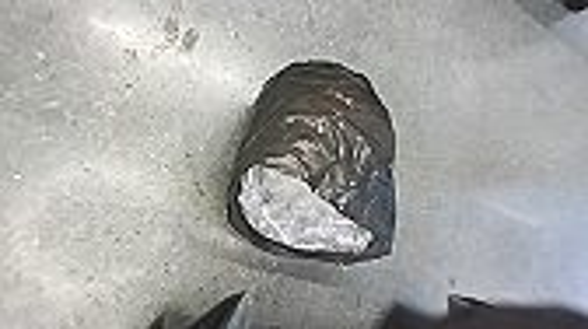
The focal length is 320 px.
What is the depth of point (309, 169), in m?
0.416
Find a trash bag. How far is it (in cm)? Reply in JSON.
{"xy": [323, 141], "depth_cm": 44.0}
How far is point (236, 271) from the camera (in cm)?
61.0
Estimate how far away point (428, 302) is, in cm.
81.6
